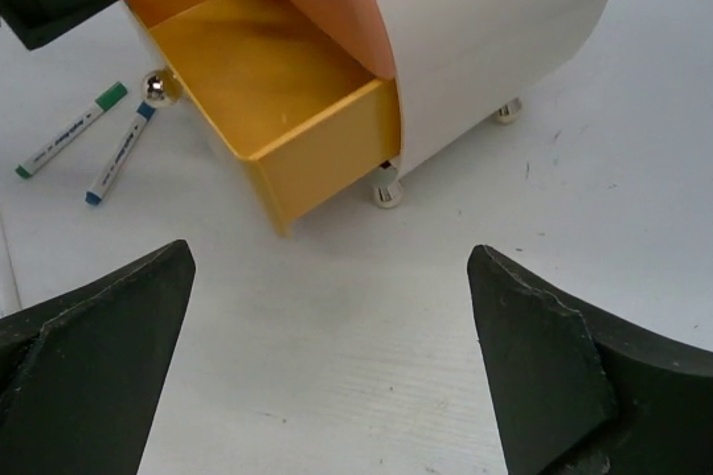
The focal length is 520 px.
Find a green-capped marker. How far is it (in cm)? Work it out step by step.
Pixel: (70, 129)
Edge pixels: (20, 175), (123, 86)
Apparent size = √((123 − 20)² + (175 − 86)²) = 136 px
Actual size ≈ 12.1 cm
Depth = focal length × actual size ÷ apparent size = 520 × 12.1 ÷ 136 = 46.3 cm
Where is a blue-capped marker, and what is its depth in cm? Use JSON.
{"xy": [117, 156], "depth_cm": 45.2}
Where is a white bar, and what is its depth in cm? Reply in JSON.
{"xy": [0, 256], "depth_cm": 42.5}
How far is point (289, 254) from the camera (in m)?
0.399
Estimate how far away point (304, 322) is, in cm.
37.2
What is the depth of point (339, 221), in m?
0.408
